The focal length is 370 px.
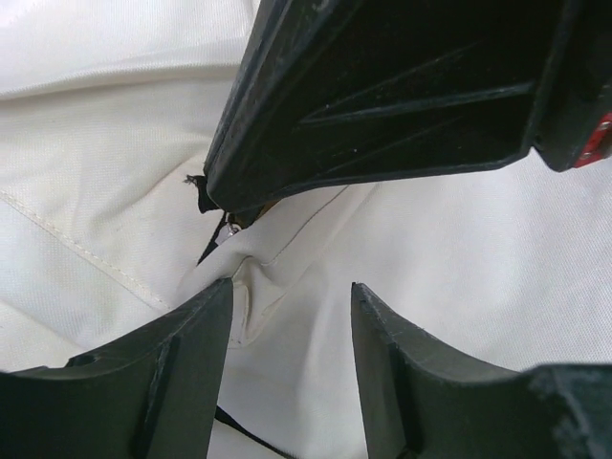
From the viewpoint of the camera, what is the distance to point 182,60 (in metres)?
0.16

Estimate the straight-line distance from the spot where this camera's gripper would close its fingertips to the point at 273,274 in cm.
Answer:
1.8

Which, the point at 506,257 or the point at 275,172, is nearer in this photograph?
the point at 275,172

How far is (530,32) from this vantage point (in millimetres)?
67

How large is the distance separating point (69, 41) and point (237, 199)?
4.90 inches

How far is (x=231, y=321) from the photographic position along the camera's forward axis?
14.8 cm

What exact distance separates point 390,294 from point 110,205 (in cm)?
13.0

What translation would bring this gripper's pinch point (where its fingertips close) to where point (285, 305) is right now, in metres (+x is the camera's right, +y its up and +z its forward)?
(-0.004, -0.008, 0.020)

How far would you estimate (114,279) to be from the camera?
0.517ft

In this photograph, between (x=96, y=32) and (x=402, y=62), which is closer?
(x=402, y=62)

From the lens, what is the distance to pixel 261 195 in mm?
104

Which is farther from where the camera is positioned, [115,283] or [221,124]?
[115,283]

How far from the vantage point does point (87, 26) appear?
0.16m

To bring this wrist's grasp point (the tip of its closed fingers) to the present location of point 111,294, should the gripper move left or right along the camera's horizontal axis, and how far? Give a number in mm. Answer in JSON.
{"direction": "left", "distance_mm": 77}

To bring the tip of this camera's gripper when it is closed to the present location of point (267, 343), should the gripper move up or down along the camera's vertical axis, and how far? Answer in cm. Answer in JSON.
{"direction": "down", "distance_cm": 2.5}

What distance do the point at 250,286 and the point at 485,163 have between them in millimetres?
109

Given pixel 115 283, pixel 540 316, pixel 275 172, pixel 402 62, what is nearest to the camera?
pixel 402 62

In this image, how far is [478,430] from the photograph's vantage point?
1.80 inches

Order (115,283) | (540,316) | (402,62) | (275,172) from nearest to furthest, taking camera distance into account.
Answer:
1. (402,62)
2. (275,172)
3. (115,283)
4. (540,316)

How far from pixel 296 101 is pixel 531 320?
162 mm

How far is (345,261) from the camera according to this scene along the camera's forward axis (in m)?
0.17

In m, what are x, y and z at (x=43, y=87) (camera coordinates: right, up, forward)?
(-0.111, 0.060, 0.152)

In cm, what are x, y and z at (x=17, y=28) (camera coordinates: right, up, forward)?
(-12.3, 8.6, 15.5)

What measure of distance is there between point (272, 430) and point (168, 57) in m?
0.17

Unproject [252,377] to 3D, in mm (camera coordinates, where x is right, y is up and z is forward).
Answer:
(-26, -64, 164)

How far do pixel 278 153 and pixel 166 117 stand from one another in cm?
9.9

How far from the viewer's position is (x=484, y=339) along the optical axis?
0.576 feet
